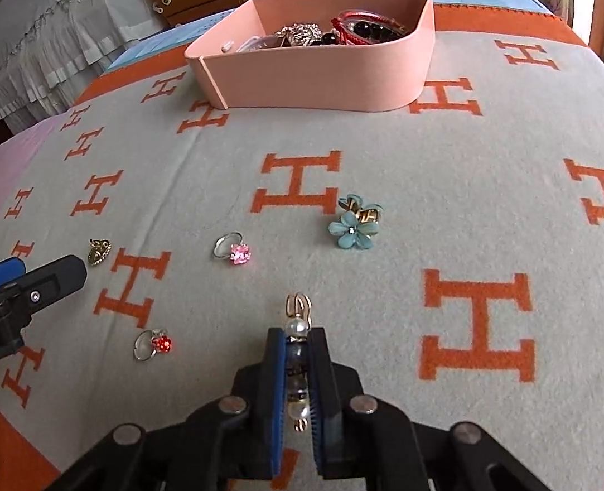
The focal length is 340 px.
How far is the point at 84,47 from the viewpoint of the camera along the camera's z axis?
1045mm

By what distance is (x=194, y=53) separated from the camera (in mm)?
230

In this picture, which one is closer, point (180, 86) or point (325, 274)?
point (325, 274)

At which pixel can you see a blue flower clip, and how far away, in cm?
(353, 225), 14.1 cm

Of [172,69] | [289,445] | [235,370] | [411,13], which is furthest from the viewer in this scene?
[172,69]

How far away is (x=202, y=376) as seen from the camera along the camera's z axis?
13.3cm

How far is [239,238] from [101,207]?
0.132 m

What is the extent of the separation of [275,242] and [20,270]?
7.63 inches

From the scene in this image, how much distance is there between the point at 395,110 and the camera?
0.630 feet

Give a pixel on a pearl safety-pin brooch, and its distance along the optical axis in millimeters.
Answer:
(296, 328), 125 millimeters

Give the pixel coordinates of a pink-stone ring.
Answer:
[233,251]

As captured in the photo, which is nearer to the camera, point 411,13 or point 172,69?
point 411,13

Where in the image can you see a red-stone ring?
(153, 345)

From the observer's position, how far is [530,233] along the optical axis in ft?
0.418

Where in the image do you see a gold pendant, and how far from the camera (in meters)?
(100, 251), 0.190 meters

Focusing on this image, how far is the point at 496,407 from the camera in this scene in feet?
0.318

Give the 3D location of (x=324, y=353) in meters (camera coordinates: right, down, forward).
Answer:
(0.006, 0.031, 0.094)

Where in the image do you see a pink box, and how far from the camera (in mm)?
(322, 71), 184 mm

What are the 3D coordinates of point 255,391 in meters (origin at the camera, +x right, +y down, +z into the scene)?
(-0.012, 0.036, 0.079)

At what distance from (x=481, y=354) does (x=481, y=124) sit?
131mm

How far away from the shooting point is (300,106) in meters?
0.216

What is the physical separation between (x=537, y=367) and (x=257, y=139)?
0.195 metres

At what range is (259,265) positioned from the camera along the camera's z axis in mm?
156
